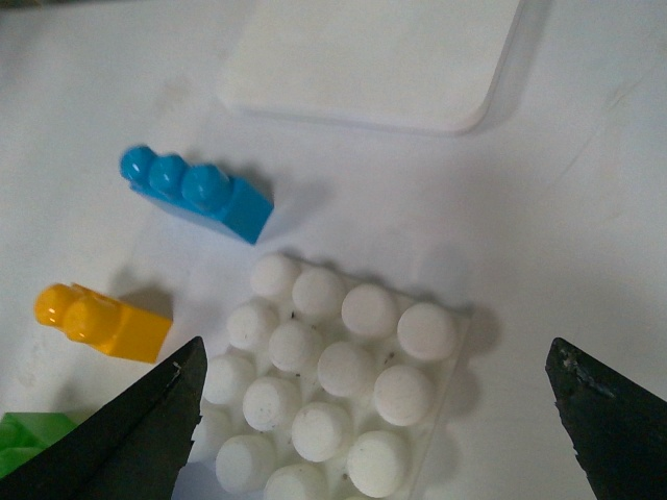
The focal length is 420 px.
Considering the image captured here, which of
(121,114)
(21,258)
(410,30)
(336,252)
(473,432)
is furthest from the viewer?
(121,114)

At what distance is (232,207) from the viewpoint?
0.930ft

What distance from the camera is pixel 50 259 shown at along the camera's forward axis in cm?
40.0

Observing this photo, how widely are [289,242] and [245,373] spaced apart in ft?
0.33

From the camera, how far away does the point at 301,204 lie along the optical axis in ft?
1.01

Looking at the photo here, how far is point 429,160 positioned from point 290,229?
11.0cm

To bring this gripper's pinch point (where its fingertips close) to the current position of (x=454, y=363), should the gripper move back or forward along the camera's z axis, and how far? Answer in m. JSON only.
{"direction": "forward", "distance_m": 0.119}

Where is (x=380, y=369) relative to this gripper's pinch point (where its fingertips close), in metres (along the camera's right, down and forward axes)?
(0.017, 0.038, 0.120)

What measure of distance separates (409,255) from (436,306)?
0.152ft

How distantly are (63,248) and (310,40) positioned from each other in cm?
30.6

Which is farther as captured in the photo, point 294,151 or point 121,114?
point 121,114

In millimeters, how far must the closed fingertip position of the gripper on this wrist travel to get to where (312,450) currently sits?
129

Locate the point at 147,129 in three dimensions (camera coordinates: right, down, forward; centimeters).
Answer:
(-19.3, -13.0, 42.7)

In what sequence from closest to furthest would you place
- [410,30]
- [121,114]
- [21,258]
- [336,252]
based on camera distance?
1. [336,252]
2. [410,30]
3. [21,258]
4. [121,114]

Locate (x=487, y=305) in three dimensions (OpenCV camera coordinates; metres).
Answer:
(0.085, 0.028, 0.230)

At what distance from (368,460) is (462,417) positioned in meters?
0.05

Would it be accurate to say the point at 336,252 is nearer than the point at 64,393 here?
Yes

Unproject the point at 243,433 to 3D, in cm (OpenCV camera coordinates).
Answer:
(-5.1, 10.1, 23.3)

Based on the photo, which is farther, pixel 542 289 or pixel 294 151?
pixel 294 151

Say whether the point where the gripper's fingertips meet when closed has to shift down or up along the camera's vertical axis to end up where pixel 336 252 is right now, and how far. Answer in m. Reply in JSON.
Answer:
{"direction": "up", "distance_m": 0.024}

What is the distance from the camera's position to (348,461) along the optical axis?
0.647 ft

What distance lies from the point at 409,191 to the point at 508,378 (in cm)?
13.2

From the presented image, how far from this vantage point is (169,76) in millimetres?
453

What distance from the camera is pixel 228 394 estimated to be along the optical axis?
23.9 cm

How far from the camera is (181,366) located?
0.09 metres

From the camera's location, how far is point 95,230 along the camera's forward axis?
391 mm

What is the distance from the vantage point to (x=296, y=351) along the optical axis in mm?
233
